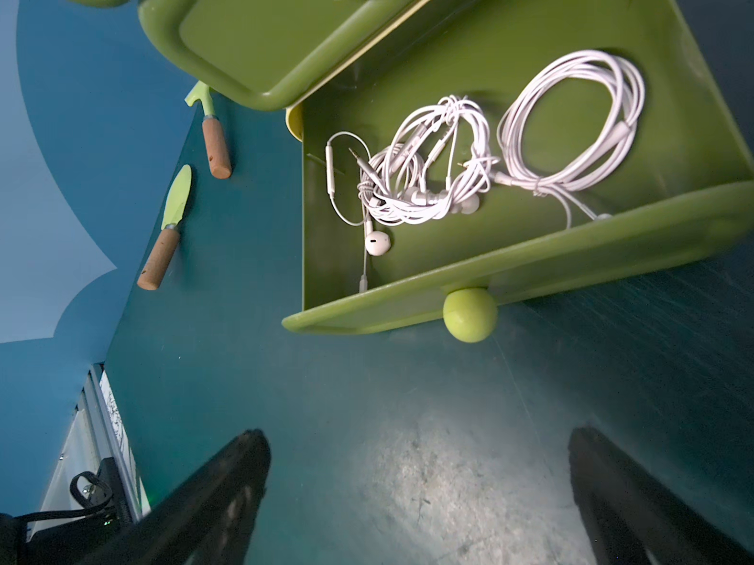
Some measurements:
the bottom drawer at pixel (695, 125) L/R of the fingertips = Right.
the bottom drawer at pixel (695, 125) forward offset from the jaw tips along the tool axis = 7 cm.
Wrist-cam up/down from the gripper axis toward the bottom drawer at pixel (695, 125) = Up.
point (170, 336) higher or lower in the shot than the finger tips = Higher.
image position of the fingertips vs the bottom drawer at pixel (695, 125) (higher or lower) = Lower.
